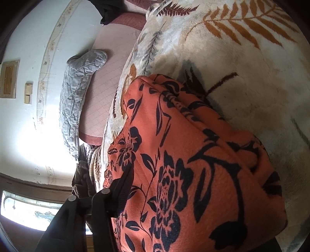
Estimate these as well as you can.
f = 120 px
Estimate the distance from the camera to the spot at column 91, row 127. Give it in cm. Answer: 60.0 centimetres
Does the spot at column 93, row 154 lie farther from the camera than the garment at column 184, row 165? Write 1 for yes and 0 for no. Answer: 1
I'm wondering how far the spot at column 91, row 127 is from the garment at column 184, row 165. Give it in cm. Answer: 65.8 centimetres
